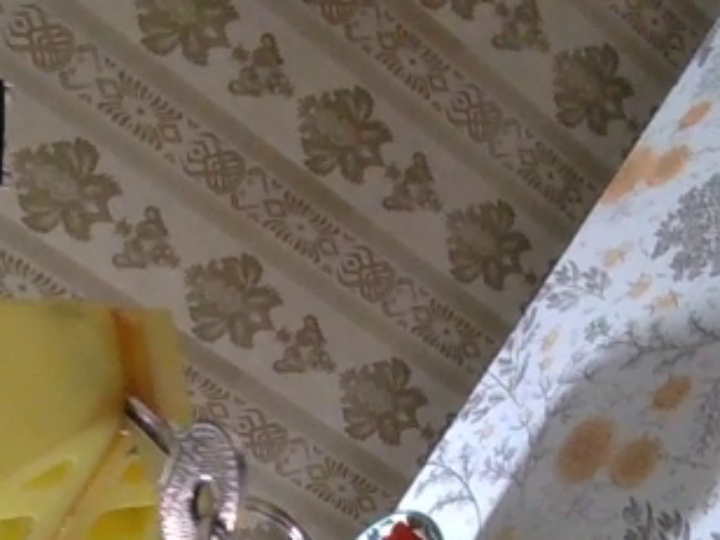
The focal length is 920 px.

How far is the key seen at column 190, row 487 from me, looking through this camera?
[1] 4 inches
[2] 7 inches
1
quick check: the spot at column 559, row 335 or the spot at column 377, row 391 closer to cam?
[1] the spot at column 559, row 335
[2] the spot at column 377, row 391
1
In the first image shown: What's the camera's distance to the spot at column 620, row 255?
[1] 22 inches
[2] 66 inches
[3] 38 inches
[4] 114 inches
1
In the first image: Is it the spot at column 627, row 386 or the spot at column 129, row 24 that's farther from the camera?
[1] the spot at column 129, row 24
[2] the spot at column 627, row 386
1
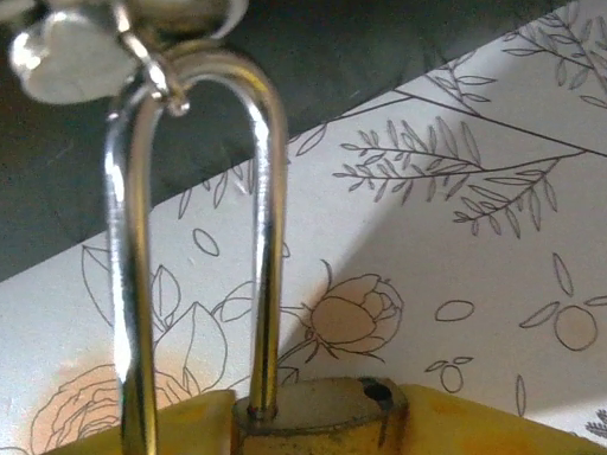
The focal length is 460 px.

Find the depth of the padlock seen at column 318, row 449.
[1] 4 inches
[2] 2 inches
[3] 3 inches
3
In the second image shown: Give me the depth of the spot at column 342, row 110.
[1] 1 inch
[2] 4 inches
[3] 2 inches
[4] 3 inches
2
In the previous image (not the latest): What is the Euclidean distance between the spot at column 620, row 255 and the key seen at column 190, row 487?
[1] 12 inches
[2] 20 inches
2
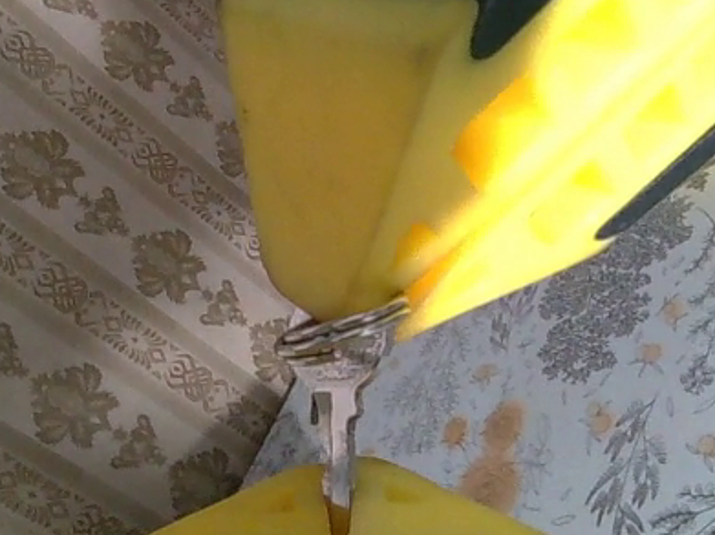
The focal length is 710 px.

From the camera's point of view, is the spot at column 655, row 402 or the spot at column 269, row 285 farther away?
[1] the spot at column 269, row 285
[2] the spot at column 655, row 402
1
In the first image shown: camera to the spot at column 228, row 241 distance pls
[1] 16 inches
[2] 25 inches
2
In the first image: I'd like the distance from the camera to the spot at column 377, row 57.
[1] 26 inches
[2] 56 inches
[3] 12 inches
1
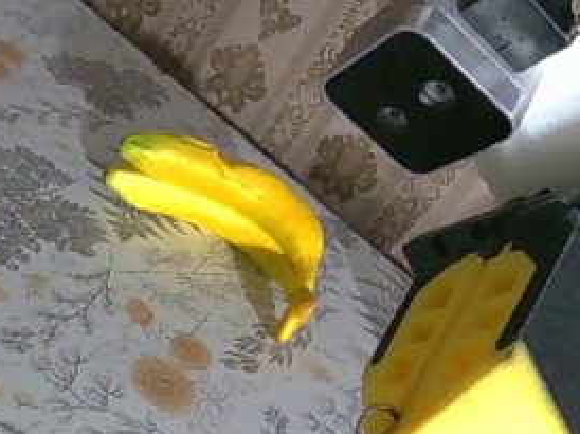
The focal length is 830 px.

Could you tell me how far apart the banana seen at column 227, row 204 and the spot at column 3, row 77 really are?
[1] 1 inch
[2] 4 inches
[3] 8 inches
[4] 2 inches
3
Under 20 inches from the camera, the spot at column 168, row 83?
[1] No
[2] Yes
1
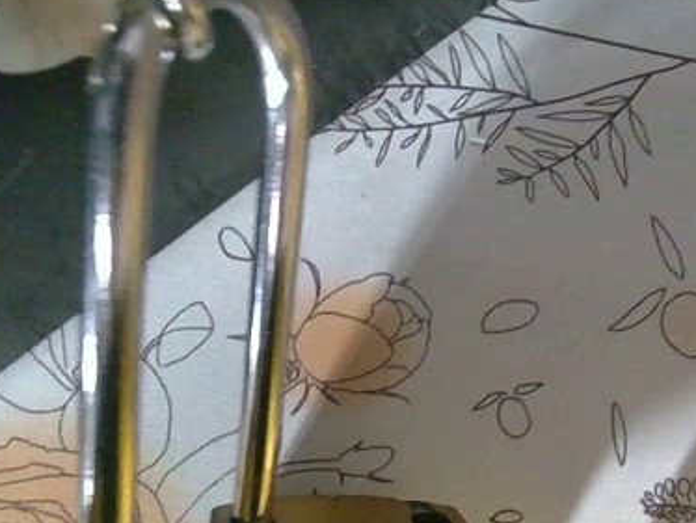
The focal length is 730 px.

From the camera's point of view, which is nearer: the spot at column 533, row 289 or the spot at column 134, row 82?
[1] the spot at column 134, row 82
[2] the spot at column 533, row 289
1
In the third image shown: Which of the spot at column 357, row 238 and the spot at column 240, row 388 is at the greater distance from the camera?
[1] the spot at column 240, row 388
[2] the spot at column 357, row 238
1
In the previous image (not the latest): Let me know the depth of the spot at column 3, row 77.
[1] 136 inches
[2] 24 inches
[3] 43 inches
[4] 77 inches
2
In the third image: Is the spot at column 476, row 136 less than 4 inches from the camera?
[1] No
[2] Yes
2
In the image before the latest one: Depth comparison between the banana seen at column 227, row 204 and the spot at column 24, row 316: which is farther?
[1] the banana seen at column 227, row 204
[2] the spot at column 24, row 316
1
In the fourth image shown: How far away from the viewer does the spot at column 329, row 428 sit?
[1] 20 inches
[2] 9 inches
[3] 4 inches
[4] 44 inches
1
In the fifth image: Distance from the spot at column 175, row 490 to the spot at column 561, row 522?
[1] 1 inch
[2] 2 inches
2
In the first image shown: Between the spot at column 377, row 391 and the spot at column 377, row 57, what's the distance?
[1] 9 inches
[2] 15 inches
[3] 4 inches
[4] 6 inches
1
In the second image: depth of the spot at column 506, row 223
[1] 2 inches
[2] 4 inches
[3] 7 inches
2
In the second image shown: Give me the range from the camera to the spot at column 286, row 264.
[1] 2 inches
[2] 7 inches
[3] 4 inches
3
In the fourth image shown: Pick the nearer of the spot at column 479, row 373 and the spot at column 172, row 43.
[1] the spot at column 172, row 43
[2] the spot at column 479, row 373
2
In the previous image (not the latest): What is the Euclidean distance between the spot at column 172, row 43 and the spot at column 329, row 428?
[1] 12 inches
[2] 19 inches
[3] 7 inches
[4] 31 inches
2
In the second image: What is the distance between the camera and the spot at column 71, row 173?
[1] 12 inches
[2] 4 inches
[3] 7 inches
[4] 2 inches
2
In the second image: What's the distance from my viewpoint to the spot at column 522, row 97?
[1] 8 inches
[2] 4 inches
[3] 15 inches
2
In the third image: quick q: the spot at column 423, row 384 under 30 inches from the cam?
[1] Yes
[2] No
1
